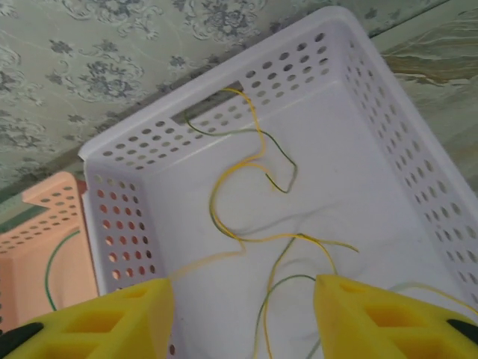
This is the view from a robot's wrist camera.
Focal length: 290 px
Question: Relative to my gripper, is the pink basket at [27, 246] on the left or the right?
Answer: left

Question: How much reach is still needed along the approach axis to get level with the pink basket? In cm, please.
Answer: 21.7 cm

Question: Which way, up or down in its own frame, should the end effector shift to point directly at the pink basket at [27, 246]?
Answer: down

